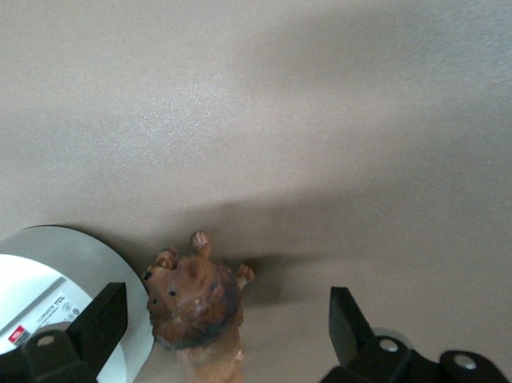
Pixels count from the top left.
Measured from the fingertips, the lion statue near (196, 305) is 4.2 centimeters away.
